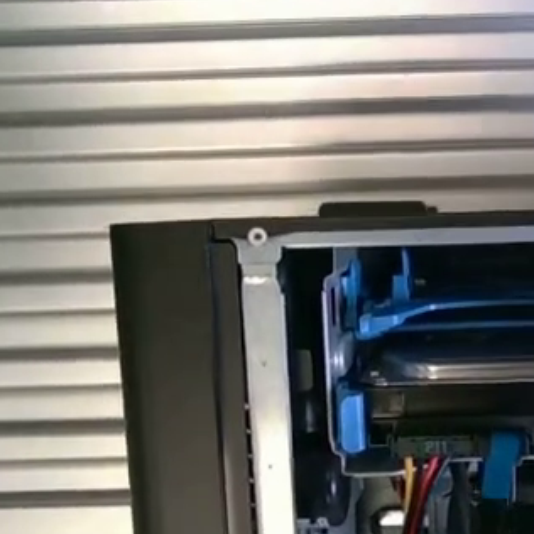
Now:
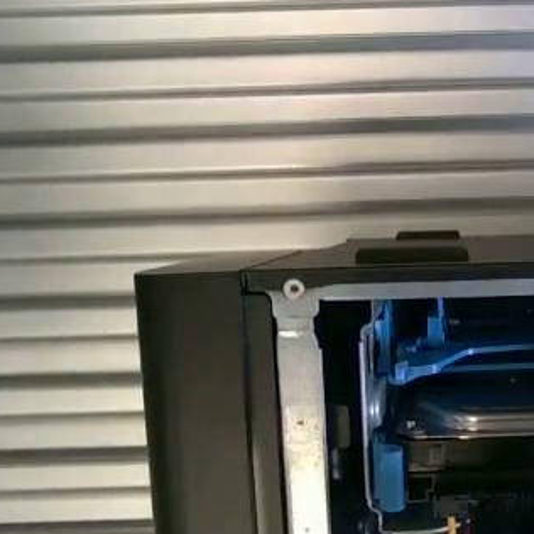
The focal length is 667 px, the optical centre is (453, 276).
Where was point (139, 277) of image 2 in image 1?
[113, 228]
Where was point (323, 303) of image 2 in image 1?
[285, 250]
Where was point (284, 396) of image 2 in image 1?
[249, 339]
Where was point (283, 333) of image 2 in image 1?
[247, 279]
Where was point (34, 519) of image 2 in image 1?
[28, 488]
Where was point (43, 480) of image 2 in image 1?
[36, 450]
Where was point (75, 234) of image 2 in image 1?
[68, 211]
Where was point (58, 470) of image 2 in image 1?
[51, 440]
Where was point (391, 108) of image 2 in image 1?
[373, 90]
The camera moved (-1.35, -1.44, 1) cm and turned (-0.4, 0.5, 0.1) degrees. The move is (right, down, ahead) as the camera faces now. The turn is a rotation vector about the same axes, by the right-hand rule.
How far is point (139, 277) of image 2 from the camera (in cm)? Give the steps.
In image 1: (113, 228)
Lens distortion: small
With the camera's turn undone = (113, 228) rotated by (0.4, -0.5, -0.1) degrees = (105, 224)
Shift in y = 224 - 277 = -53 px
Pixels from centre = 224 - 276 = -52 px
Depth = (focal length * move down - pixels from centre * move ahead) / shift = (667 * (-1.44) - (-52) * 1) / (-53) = (-960.48 - (-52)) / (-53) = -908.48 / (-53) = 17.1 cm
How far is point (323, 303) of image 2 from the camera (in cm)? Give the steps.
In image 1: (285, 250)
Lens distortion: small
With the camera's turn undone = (285, 250) rotated by (0.4, -0.5, -0.1) degrees = (279, 246)
Shift in y = 246 - 303 = -57 px
Pixels from centre = 246 - 276 = -30 px
Depth = (focal length * move down - pixels from centre * move ahead) / shift = (667 * (-1.44) - (-30) * 1) / (-57) = (-960.48 - (-30)) / (-57) = -930.48 / (-57) = 16.3 cm
